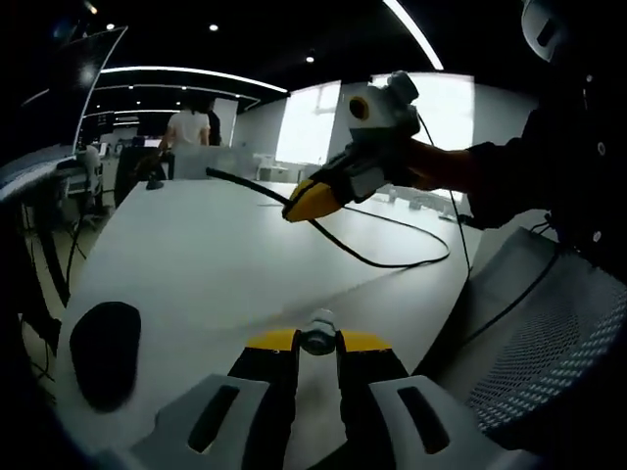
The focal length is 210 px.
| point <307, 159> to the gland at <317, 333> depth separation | 3.839 meters |
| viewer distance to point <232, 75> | 3.344 meters |
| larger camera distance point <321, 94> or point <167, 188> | point <321, 94> |
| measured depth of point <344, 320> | 0.213 meters |
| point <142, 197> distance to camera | 0.521 meters |
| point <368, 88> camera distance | 0.159 meters |
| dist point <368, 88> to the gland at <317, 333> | 0.212 meters |
